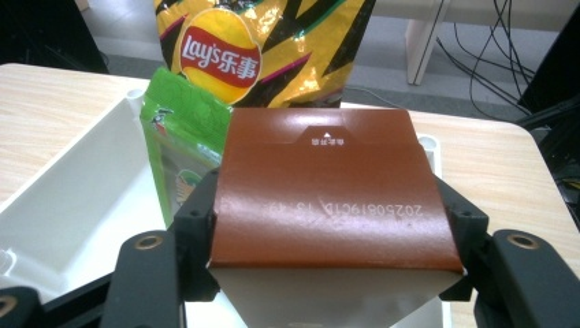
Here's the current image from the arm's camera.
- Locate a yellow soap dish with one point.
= Not visible.
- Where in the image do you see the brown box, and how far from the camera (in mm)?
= x=328, y=185, 74 millimetres
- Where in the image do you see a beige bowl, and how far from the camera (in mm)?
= Not visible.
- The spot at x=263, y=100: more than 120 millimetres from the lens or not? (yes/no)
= Yes.
